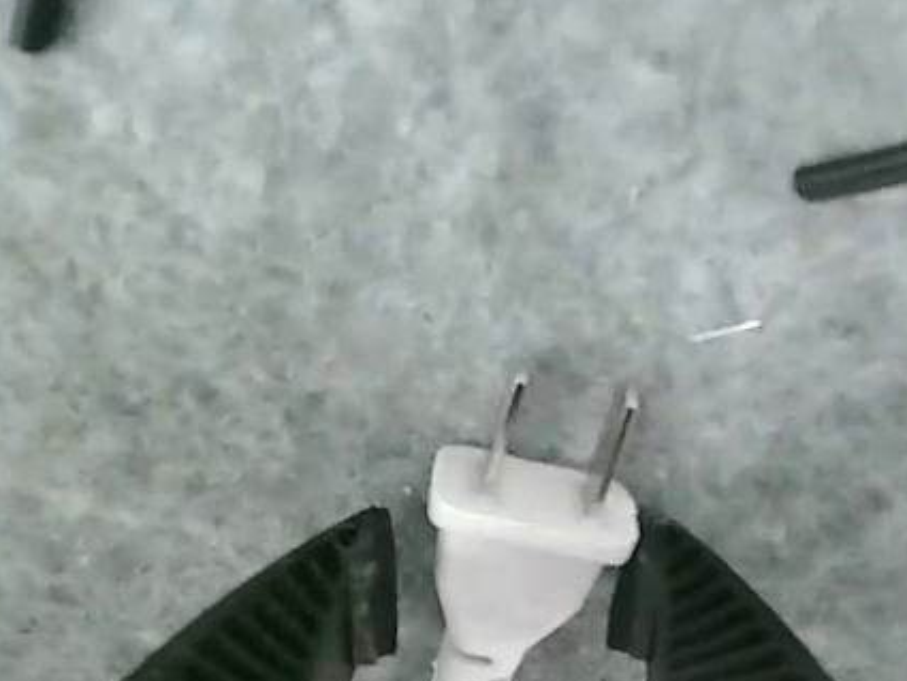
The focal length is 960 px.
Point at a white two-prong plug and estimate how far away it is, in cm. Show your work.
Position in the image: (528, 528)
Edges: (438, 552), (632, 552)
Size in the image = 632 - 438 = 194 px
True size: about 2.5 cm
Distance = focal length * true size / size in the image = 960 * 2.5 / 194 = 12.4 cm
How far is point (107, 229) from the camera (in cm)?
11.2
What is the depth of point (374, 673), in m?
0.141
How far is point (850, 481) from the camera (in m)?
0.126
